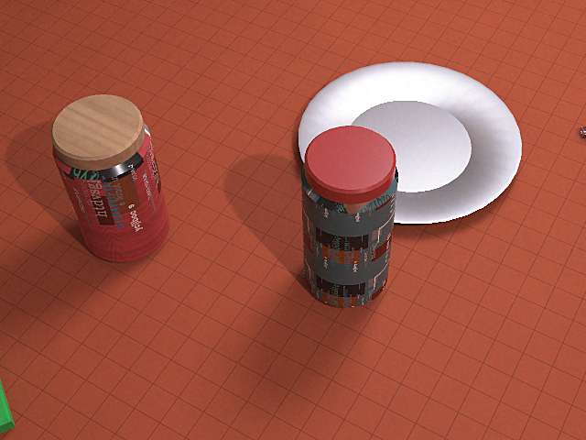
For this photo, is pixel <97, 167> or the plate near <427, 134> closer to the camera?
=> Pixel <97, 167>.
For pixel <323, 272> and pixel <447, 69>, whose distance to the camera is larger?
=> Pixel <447, 69>.
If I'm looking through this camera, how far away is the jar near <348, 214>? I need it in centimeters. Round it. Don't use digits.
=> Fifty-eight centimetres.
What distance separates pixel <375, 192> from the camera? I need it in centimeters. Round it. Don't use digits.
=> Fifty-eight centimetres.
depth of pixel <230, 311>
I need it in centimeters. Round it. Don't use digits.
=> Sixty-nine centimetres.
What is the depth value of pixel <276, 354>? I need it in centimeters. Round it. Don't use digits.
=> Sixty-six centimetres.
